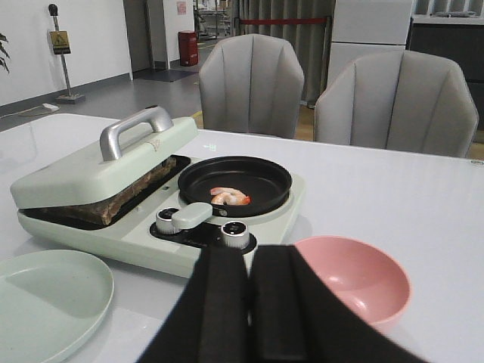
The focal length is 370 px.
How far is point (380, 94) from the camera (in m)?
1.250
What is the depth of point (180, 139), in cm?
55.8
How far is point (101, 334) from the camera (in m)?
0.381
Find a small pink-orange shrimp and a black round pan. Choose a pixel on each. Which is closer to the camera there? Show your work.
Small pink-orange shrimp: at (225, 196), depth: about 50.6 cm
Black round pan: at (259, 178), depth: about 58.7 cm
Compare the depths: 50.6 < 58.7
Closer to the camera: small pink-orange shrimp
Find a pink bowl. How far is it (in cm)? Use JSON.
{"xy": [360, 274], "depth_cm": 41.7}
